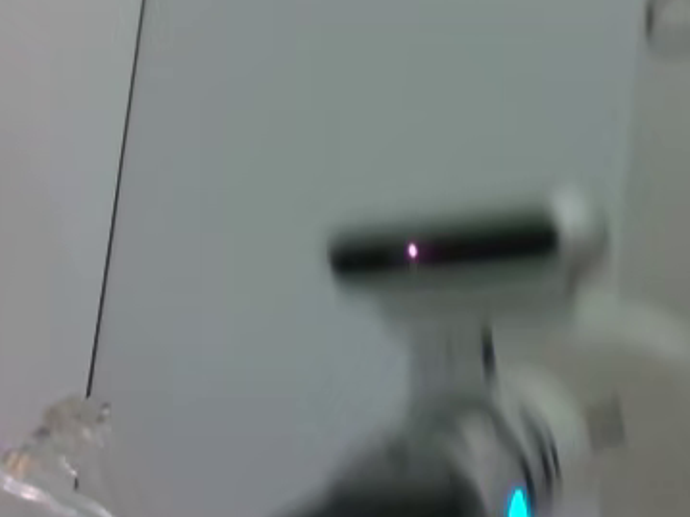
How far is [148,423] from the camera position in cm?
88.3

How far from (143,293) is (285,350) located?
4.52 inches

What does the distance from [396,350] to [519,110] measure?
20.2cm

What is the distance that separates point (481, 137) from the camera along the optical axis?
0.869 meters

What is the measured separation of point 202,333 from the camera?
2.892 ft

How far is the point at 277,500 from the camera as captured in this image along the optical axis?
0.873m

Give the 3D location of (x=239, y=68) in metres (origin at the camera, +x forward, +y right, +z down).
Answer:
(0.884, -0.080, -0.144)

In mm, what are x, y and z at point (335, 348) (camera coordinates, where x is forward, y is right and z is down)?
(873, -7, 67)

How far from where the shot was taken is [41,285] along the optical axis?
2.649ft

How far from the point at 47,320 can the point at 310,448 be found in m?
0.210

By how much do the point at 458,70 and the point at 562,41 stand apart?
0.081 meters

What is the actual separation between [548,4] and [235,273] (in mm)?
311

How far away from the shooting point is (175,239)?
2.904 ft

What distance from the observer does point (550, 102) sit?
0.867 metres

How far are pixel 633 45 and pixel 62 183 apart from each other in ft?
1.399

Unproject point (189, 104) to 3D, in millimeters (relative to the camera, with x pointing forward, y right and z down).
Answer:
(886, -117, -116)

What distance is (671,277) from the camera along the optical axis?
1760mm

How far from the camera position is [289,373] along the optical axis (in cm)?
87.5
